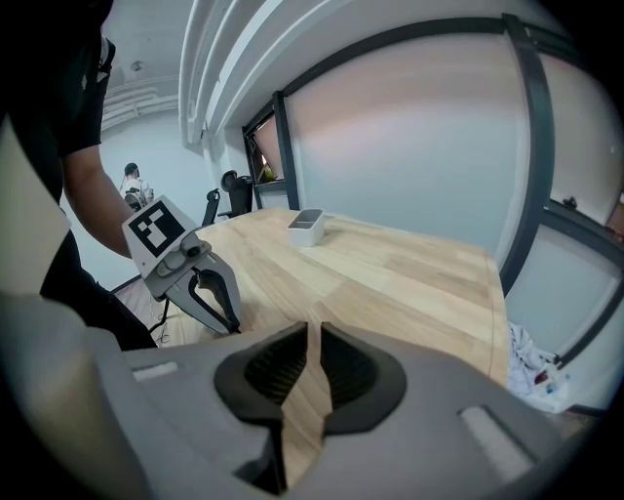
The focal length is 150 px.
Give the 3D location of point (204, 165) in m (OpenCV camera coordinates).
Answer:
(-1.906, -1.425, 1.990)

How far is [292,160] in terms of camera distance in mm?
1271

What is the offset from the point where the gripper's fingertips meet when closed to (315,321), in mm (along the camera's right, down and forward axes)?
(8, 68, 119)

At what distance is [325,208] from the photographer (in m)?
1.28

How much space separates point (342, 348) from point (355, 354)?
0.49 inches

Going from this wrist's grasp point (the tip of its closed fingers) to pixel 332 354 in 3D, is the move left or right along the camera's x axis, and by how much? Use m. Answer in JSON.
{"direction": "right", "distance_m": 0.019}

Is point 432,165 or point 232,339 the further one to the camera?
point 432,165

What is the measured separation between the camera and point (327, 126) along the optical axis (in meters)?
0.90

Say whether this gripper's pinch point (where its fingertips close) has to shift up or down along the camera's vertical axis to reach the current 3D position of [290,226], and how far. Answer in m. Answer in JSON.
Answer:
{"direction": "up", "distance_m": 0.125}

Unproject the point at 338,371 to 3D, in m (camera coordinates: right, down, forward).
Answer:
(0.015, 0.079, 0.077)

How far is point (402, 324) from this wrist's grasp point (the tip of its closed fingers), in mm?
182

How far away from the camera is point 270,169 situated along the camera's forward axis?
183.3 cm

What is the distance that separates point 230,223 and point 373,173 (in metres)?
1.00

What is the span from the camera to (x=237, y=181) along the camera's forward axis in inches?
42.91

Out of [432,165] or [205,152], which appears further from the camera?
[205,152]

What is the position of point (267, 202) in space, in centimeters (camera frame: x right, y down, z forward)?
(-66.3, -64.0, 197.3)

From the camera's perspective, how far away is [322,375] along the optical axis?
0.15 metres

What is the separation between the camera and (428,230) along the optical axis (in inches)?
29.55

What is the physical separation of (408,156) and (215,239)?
3.636 ft

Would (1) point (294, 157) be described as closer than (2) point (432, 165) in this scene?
No

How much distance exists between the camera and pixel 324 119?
0.89 m

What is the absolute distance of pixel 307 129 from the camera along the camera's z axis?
3.365 ft

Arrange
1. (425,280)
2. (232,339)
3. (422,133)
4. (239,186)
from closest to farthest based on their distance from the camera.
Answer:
(232,339)
(425,280)
(422,133)
(239,186)

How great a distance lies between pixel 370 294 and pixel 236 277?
324mm

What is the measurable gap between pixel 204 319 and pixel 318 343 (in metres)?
0.16

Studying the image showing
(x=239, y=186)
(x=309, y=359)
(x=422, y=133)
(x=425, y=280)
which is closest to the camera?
(x=309, y=359)

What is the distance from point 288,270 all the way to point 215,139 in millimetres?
2674
